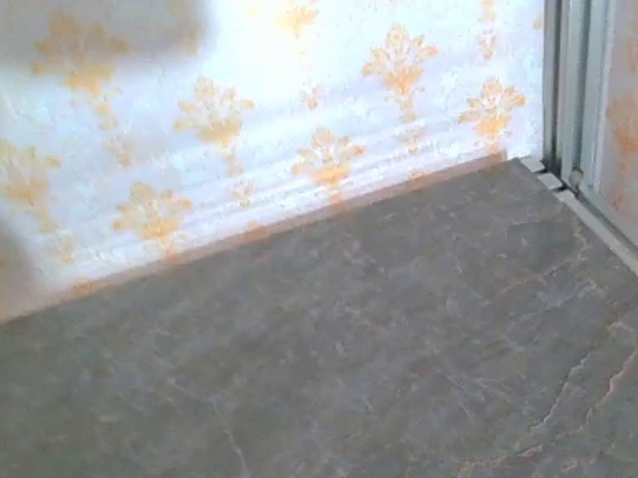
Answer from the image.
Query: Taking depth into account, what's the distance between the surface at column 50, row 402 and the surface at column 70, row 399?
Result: 13 millimeters
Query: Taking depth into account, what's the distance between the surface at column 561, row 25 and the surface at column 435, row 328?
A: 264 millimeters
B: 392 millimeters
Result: A: 264 millimeters
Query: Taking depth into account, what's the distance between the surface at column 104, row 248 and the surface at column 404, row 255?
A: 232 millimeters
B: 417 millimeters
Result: A: 232 millimeters
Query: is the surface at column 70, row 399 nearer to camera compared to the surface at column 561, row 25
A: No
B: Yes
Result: B: Yes
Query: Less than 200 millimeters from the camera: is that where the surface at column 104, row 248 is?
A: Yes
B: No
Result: B: No
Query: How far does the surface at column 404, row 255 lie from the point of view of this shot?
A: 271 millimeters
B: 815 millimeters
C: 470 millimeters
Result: C: 470 millimeters
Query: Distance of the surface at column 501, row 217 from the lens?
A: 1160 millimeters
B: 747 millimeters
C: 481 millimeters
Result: C: 481 millimeters
